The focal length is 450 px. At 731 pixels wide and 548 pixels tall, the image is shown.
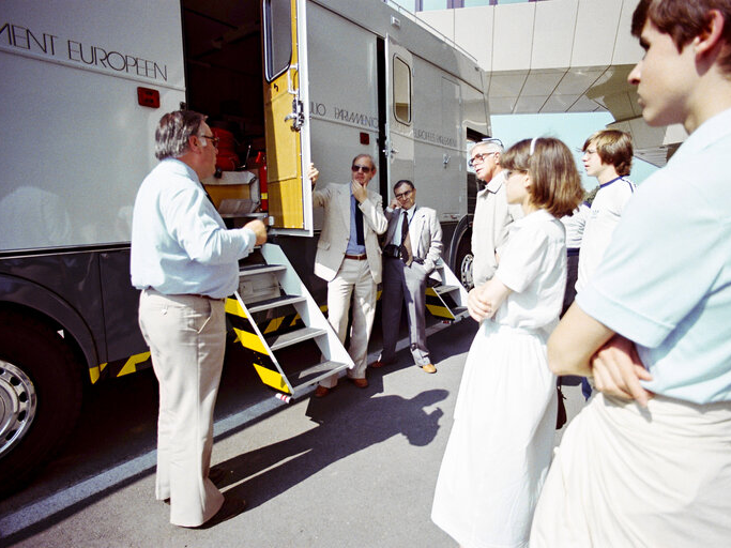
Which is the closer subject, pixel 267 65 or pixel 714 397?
pixel 714 397

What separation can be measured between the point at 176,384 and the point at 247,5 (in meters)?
4.80

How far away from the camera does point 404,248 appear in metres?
4.41

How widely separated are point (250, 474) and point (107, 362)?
1.11 metres

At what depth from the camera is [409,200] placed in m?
4.50

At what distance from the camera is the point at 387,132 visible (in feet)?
15.3

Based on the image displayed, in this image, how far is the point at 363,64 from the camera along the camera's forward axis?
14.2 feet

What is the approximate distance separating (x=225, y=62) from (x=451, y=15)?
9.74 meters

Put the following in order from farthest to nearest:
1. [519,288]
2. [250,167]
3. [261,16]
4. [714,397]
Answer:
[250,167] → [261,16] → [519,288] → [714,397]

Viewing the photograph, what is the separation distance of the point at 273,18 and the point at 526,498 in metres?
4.05

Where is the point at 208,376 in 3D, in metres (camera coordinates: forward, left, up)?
(2.15, 0.76, -0.50)

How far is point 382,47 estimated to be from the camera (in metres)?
4.65

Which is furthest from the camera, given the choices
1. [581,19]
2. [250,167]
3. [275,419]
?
[581,19]

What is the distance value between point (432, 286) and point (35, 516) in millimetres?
3977

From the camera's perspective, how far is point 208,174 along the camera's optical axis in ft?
7.47

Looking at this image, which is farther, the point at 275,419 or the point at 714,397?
the point at 275,419

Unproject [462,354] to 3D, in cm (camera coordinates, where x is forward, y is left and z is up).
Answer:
(475, -103, -86)

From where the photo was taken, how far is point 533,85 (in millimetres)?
14057

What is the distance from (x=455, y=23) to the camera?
13068 mm

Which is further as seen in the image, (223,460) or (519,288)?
(223,460)

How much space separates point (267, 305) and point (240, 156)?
2692 mm

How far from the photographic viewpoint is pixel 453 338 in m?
5.34

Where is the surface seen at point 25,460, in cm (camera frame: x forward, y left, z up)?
(246, 189, -104)
